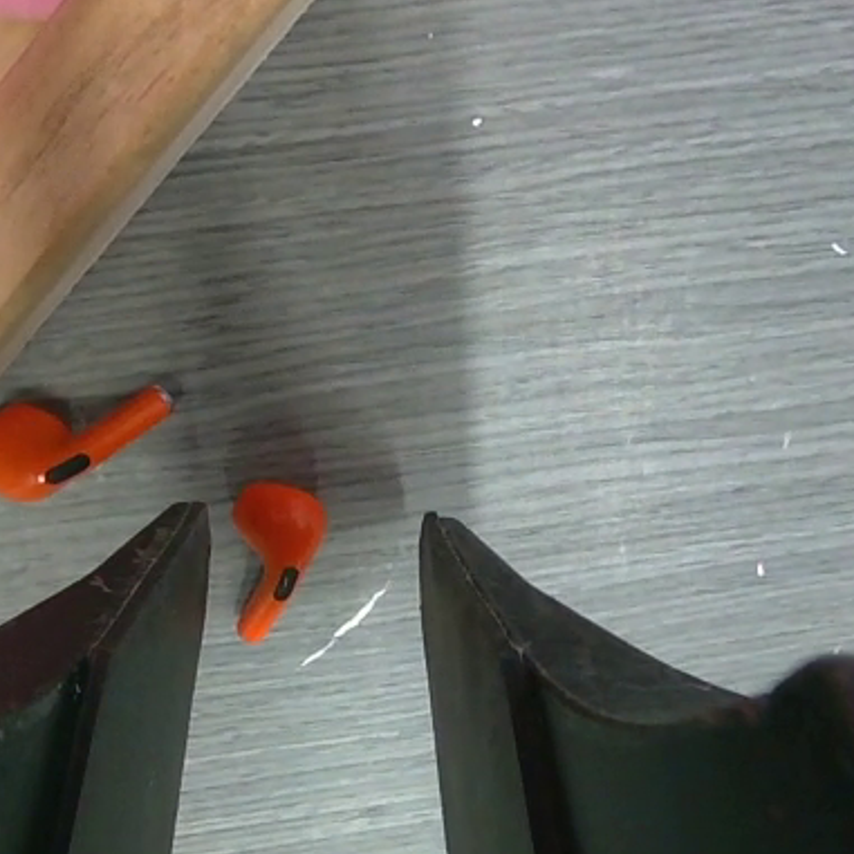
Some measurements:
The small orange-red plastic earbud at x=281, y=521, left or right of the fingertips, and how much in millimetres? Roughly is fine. Left by 5 mm.
